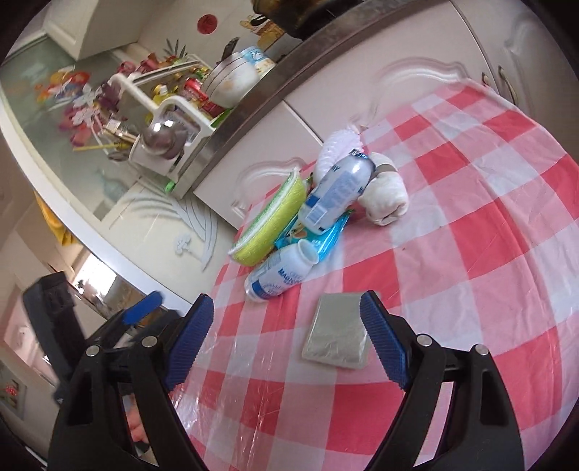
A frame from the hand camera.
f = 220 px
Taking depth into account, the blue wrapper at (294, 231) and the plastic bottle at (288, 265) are 0.07 m apart.
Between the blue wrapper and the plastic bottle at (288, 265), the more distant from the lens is the blue wrapper.
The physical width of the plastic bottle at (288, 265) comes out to 0.04 m.
